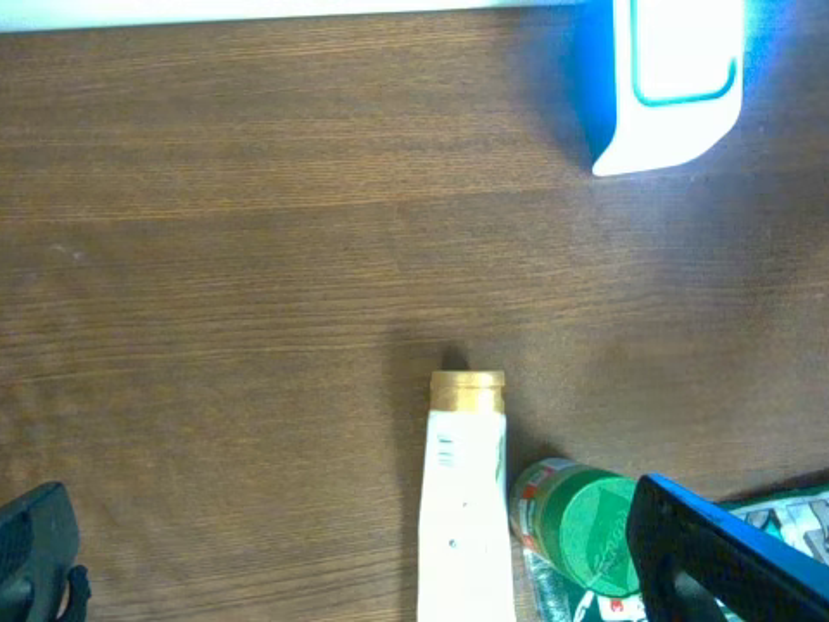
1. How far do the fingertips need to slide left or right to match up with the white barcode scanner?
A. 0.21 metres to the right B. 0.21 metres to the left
A
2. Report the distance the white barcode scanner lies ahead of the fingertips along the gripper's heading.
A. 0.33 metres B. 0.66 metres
A
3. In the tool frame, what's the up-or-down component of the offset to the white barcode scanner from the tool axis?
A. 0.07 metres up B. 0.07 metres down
A
